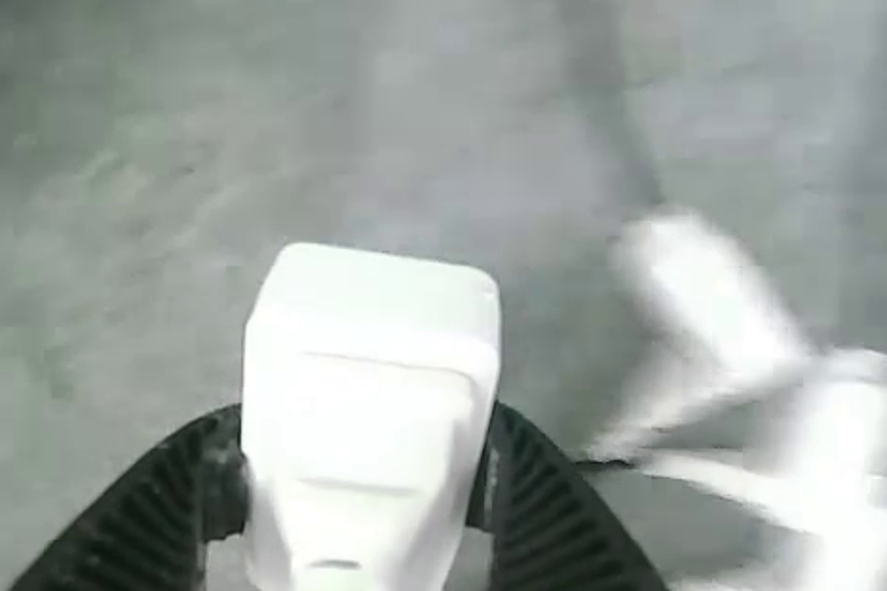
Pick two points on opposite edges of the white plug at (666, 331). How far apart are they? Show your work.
Physical size ≈ 5.6 cm
Endpoints: (621, 237), (705, 414)
Size in pixels = √((705 − 621)² + (414 − 237)²) = 196 px
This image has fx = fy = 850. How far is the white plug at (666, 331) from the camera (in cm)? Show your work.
Depth = focal length × physical size ÷ size in pixels = 850 × 5.6 ÷ 196 = 24.3 cm
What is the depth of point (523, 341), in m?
0.251
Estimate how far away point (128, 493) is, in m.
0.104
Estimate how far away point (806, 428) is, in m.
0.262
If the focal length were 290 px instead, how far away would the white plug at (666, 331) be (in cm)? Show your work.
Depth = focal length × physical size ÷ size in pixels = 290 × 5.6 ÷ 196 = 8.3 cm
